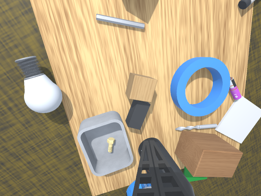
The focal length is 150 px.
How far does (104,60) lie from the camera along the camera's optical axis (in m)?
0.236

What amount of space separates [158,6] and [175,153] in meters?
0.282

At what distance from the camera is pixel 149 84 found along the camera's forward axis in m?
0.224

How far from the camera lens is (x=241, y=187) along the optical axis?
0.411m

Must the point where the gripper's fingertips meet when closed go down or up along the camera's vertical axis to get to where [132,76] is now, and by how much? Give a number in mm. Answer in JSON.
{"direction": "up", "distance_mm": 75}

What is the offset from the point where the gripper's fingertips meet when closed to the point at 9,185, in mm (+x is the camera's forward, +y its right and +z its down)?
(131, -237, 119)

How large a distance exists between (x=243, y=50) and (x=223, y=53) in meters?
0.045

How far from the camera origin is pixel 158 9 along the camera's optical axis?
232 millimetres

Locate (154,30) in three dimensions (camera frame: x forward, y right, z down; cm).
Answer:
(23.9, 4.0, -11.2)

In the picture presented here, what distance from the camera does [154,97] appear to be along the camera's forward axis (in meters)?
0.273

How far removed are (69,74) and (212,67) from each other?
0.798ft

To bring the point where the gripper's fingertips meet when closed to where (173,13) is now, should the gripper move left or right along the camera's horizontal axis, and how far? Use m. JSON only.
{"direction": "right", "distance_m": 0.054}

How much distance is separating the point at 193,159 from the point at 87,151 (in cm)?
18.7

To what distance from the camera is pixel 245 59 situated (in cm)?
29.2

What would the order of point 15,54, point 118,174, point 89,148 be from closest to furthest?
1. point 15,54
2. point 89,148
3. point 118,174

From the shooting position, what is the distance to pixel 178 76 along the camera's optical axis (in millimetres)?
253

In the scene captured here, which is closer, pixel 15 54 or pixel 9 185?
pixel 15 54

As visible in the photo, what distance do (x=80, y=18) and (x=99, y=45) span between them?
0.045 meters

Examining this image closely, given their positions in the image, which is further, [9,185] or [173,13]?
[9,185]

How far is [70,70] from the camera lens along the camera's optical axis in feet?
0.754

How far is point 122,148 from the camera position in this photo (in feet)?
0.938

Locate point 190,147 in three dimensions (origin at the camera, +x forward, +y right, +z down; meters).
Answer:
(0.273, 0.113, 0.093)

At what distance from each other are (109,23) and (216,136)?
1.014 feet

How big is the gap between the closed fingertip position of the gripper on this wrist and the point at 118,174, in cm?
21.3

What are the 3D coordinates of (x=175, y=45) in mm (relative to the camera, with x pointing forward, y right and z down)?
(254, 80, -92)

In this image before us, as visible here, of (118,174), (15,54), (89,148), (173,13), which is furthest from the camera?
(118,174)

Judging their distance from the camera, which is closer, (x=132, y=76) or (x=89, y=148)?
(x=132, y=76)
